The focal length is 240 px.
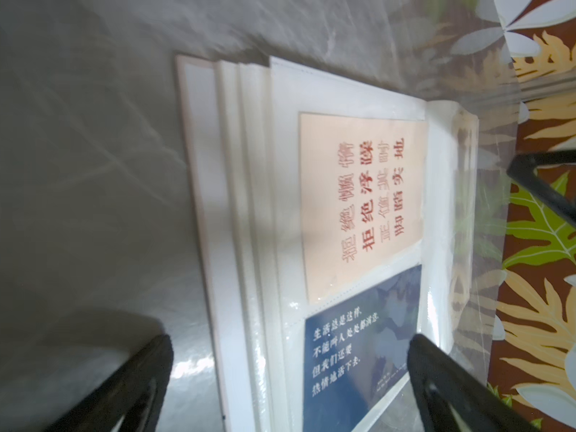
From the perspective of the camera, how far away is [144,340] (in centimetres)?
9.4

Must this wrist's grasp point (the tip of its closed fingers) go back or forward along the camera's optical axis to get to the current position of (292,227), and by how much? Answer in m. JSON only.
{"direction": "forward", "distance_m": 0.039}

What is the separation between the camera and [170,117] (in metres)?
0.093

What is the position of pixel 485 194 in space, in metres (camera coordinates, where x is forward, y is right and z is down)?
(0.409, 0.334, -0.035)

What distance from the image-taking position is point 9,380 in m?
0.071

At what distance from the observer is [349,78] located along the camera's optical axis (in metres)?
0.155

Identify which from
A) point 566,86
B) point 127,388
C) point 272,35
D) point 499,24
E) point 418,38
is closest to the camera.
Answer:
point 127,388

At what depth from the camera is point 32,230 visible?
7.2cm

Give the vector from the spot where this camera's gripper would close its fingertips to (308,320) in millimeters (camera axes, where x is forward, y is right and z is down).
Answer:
(52, 13, 10)

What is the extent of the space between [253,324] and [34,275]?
8.7 centimetres

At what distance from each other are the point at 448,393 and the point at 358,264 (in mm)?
97

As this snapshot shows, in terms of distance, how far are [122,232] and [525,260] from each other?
79.1cm

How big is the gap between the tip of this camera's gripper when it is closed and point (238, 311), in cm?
3.4

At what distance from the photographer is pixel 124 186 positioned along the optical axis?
0.085 metres

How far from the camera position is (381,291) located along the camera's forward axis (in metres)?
0.189

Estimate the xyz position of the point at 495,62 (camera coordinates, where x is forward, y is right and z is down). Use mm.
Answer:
(392, 337, -235)

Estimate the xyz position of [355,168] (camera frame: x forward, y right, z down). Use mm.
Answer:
(159, 45, -29)

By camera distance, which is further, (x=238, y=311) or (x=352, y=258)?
(x=352, y=258)

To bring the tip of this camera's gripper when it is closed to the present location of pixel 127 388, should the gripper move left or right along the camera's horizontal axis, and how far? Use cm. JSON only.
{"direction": "left", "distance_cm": 4.7}

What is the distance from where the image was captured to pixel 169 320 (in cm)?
9.9

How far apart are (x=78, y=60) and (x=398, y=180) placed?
0.192 m

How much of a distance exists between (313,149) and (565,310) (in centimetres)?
72.6

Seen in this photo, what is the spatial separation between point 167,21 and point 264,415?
0.181 m

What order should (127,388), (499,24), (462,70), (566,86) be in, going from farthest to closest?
(566,86) > (499,24) > (462,70) > (127,388)

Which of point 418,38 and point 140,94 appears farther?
point 418,38

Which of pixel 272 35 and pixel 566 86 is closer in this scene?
pixel 272 35

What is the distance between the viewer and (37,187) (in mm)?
72
